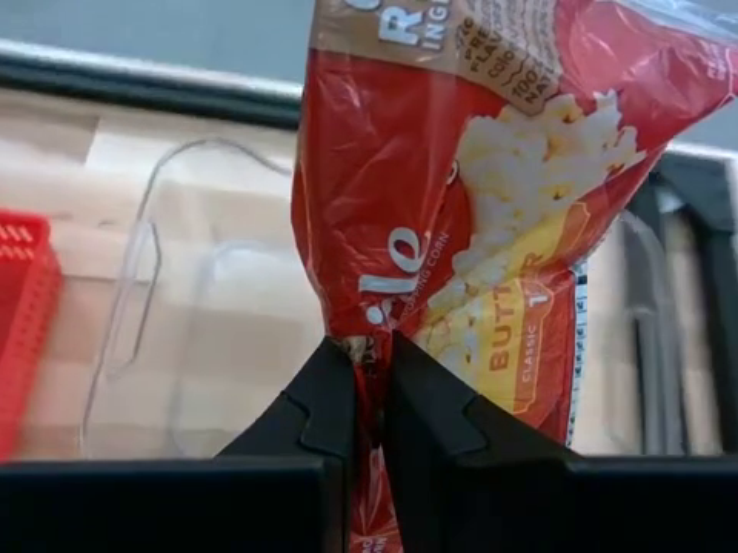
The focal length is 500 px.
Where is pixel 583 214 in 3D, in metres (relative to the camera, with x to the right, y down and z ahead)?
(0.046, -0.014, 0.112)

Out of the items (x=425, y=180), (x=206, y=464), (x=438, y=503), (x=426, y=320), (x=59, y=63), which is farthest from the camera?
(x=59, y=63)

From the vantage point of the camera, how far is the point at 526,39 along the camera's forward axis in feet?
0.296

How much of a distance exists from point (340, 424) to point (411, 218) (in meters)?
0.038

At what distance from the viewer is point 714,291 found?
1.195ft

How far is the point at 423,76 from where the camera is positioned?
82mm

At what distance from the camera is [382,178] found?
85 mm

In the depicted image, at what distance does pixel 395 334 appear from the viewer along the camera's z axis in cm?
9.9

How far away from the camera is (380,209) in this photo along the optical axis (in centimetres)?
8.7

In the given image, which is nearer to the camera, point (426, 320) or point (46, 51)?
point (426, 320)

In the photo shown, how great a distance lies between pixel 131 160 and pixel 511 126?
317mm

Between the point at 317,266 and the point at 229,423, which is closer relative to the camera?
the point at 317,266

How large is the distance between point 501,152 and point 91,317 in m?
0.295

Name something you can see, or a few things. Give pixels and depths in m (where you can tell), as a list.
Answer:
- clear plastic bin (191,307)
- red butter-popcorn bag (483,171): 0.099 m

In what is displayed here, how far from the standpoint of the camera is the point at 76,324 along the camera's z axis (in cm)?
30.2

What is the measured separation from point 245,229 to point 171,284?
6.2cm

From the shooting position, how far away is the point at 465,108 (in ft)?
0.296

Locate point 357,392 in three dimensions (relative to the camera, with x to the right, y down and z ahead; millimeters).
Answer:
(-2, 20, 85)
